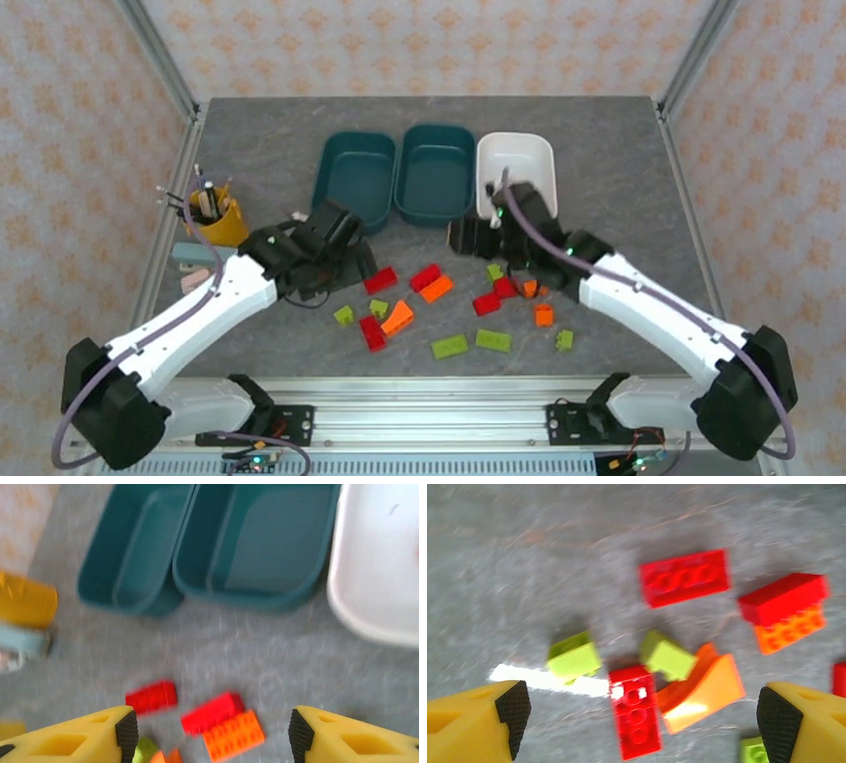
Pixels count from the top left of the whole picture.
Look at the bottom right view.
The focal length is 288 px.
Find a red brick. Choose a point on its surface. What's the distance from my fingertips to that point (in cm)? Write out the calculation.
Where the fingertips would meet: at (643, 695), depth ≈ 9.4 cm
Red brick: at (633, 728), depth ≈ 21.5 cm
Forward = object depth - fingertip depth = 21.5 - 9.4 = 12.1 cm
Right of the fingertips ≈ -0.6 cm
Down from the fingertips ≈ 7.0 cm
Straight-line distance = √(forward² + right² + down²) = √(12.1² + (-0.6)² + 7.0²) = 14.0 cm
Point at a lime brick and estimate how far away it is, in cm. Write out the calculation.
Position in the image: (666, 657)
Edges: (642, 644), (689, 672)
Apparent size = √((689 - 642)² + (672 - 644)²) = 55 px
True size ≈ 4.1 cm
Depth = focal length × true size / apparent size = 288 × 4.1 / 55 = 21.5 cm
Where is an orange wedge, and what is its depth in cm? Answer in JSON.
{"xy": [703, 694], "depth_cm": 21.1}
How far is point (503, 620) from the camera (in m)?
0.203
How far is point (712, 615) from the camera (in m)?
0.241
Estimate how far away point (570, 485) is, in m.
0.203
